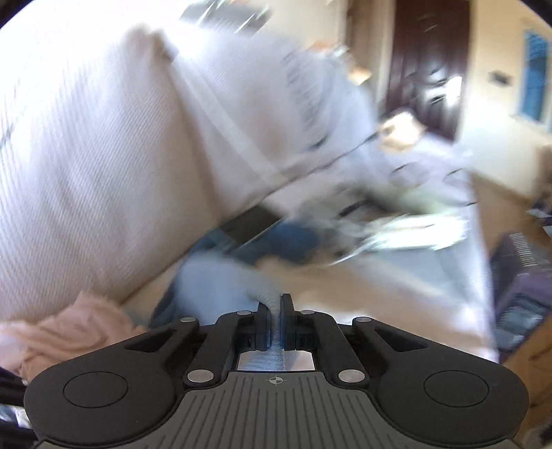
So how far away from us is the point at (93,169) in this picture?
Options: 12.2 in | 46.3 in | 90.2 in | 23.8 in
12.2 in
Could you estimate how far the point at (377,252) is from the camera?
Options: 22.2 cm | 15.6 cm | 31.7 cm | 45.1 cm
45.1 cm
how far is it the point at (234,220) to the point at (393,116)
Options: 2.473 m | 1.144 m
1.144 m
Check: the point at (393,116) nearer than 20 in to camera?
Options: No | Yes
No
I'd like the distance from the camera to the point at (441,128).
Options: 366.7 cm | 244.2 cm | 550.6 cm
244.2 cm
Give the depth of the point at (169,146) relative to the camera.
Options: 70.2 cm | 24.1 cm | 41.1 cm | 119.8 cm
41.1 cm
